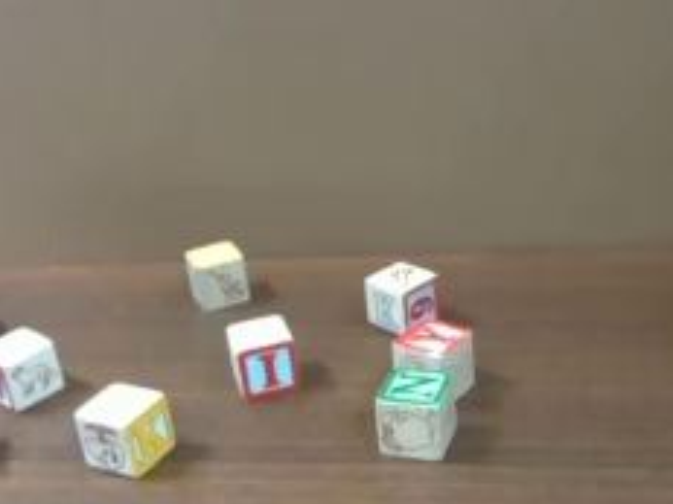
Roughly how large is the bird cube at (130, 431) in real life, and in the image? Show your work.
Real size ≈ 4.3 cm
Edges: (77, 431), (173, 431)
Size in pixels = 173 - 77 = 96 px
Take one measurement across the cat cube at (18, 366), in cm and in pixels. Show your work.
Real size ≈ 3.9 cm
Edges: (3, 335), (37, 403)
Size in pixels = √((37 - 3)² + (403 - 335)²) = 76 px
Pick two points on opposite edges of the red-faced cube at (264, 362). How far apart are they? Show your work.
Real size ≈ 3.9 cm
Edges: (254, 322), (273, 395)
Size in pixels = √((273 - 254)² + (395 - 322)²) = 75 px
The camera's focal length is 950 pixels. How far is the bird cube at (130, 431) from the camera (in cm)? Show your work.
Depth = focal length × real size / size in pixels = 950 × 4.3 / 96 = 42.6 cm
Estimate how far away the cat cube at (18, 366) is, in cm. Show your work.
Depth = focal length × real size / size in pixels = 950 × 3.9 / 76 = 48.8 cm
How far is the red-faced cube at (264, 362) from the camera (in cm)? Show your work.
Depth = focal length × real size / size in pixels = 950 × 3.9 / 75 = 49.4 cm
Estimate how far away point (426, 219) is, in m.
0.629
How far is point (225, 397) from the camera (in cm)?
48.7
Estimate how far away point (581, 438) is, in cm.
43.2
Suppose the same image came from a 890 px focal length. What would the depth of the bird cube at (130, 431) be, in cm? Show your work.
Depth = focal length × real size / size in pixels = 890 × 4.3 / 96 = 39.9 cm
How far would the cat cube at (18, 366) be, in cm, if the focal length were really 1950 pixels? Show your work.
Depth = focal length × real size / size in pixels = 1950 × 3.9 / 76 = 100.1 cm
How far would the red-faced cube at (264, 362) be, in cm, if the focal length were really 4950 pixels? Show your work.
Depth = focal length × real size / size in pixels = 4950 × 3.9 / 75 = 257.4 cm
